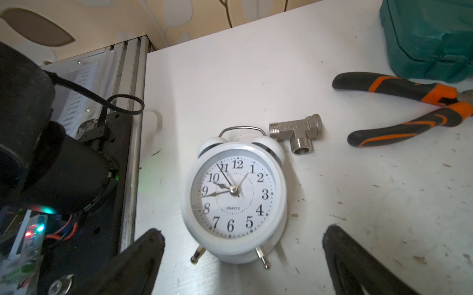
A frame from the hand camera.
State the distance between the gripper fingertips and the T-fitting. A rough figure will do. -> Approximately 116 mm.
